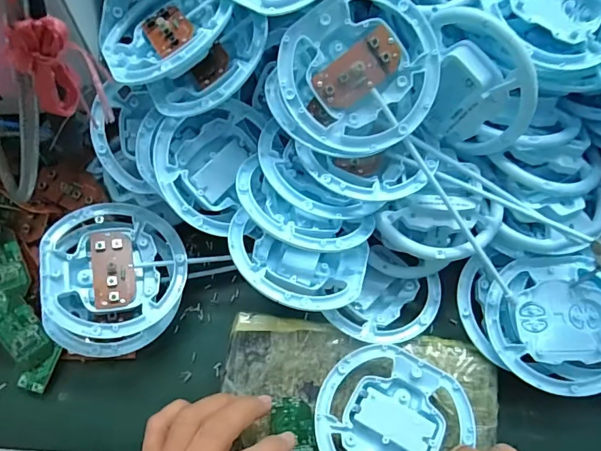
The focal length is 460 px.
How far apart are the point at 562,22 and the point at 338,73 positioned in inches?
6.16

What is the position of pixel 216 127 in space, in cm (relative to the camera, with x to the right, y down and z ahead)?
(-6.5, -7.6, 36.0)

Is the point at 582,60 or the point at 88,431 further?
the point at 88,431

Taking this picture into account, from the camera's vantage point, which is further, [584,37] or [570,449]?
[570,449]

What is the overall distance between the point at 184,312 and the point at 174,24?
0.219 metres

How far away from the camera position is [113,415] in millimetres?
361

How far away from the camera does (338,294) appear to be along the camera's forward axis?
1.032ft

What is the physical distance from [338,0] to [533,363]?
0.294 meters

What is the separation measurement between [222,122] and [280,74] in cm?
7.5

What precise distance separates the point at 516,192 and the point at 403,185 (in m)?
0.101

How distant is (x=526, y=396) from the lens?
364 millimetres

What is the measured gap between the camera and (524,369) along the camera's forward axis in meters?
0.339

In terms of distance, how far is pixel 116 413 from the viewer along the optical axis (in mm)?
361

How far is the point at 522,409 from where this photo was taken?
1.186 ft

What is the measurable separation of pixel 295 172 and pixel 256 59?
0.271 feet

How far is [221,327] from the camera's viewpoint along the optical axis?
0.380 meters

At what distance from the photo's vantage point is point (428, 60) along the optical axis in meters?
0.313

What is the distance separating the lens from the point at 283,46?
304 mm

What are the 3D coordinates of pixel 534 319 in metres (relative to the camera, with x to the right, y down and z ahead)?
(0.179, 0.072, 0.353)

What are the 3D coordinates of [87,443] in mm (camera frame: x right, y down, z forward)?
(-165, 169, 355)

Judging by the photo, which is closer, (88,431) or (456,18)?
(456,18)
